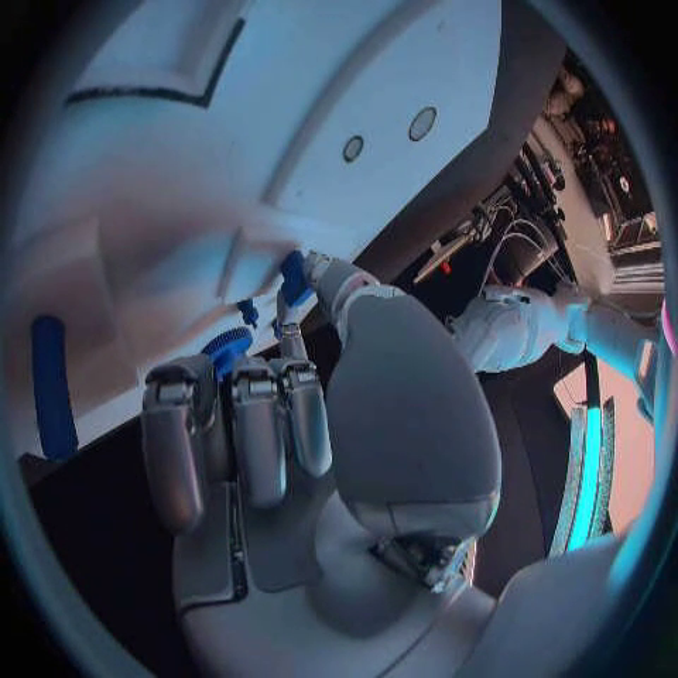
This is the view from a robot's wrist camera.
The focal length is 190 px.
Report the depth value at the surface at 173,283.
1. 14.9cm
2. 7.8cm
2
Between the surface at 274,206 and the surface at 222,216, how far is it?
2.6cm
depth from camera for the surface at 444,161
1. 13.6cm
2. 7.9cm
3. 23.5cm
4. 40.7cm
1
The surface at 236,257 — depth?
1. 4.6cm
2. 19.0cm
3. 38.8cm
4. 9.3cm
4
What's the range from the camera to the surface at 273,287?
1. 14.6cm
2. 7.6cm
1
